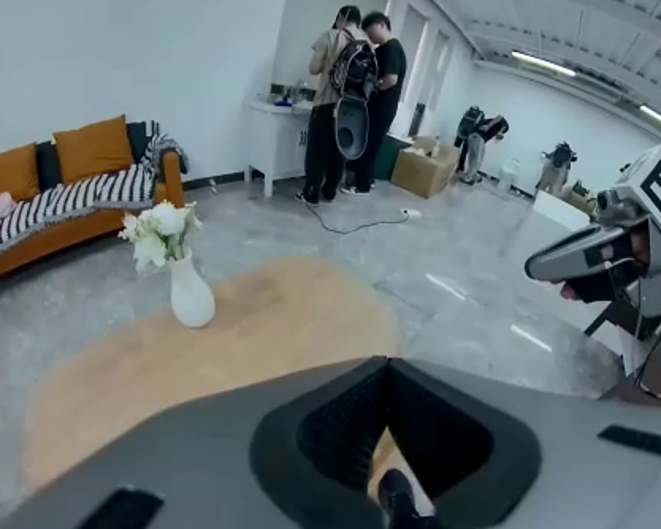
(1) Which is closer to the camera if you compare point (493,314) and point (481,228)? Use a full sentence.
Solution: Out of point (493,314) and point (481,228), closest to the camera is point (493,314).
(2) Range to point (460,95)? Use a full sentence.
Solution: Relative to the camera, point (460,95) sits at a depth of 13.1 feet.
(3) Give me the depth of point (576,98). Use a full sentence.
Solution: The estimated depth of point (576,98) from the camera is 8.1 feet.
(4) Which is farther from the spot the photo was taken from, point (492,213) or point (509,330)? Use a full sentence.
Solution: Between point (509,330) and point (492,213), the one that lies farther from the camera is point (492,213).
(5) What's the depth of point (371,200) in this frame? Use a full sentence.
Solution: The estimated depth of point (371,200) from the camera is 8.0 feet.
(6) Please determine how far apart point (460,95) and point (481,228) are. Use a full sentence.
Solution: The actual distance between point (460,95) and point (481,228) is close to 12.8 feet.
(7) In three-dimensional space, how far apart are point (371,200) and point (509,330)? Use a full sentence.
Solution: The distance of point (371,200) from point (509,330) is about 5.9 feet.
